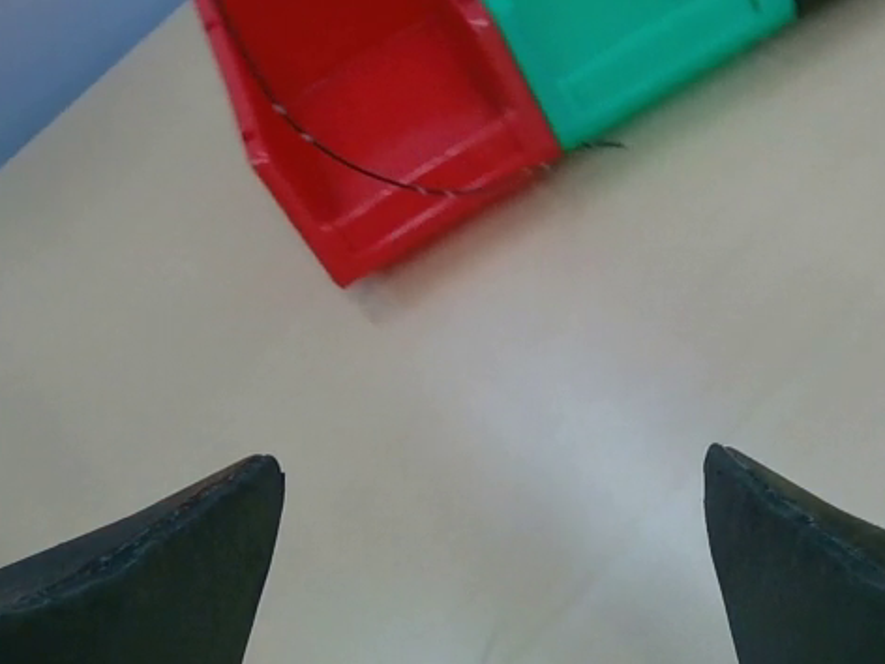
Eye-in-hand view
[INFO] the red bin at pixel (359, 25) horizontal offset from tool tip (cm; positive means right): -8.4
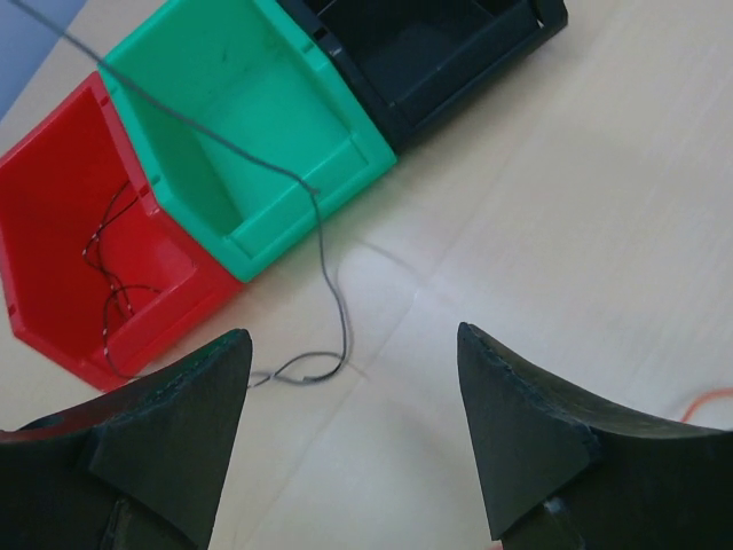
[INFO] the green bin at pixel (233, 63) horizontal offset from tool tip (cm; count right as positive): -10.0
